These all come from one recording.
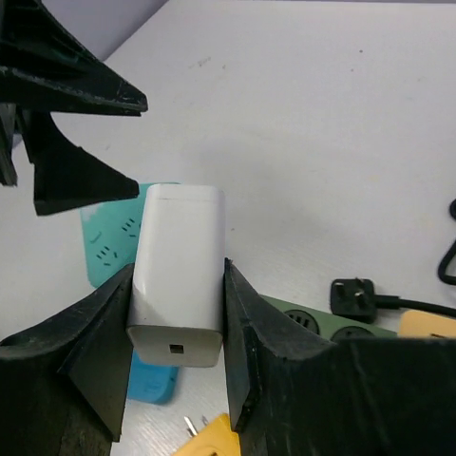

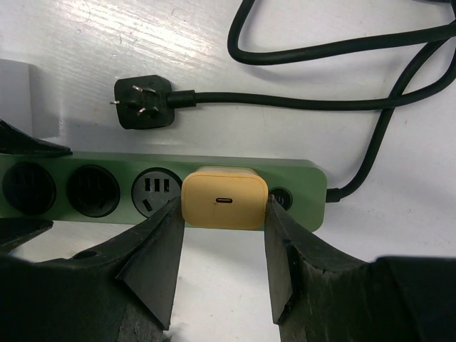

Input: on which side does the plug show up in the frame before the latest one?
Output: Right.
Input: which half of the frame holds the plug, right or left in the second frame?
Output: Left.
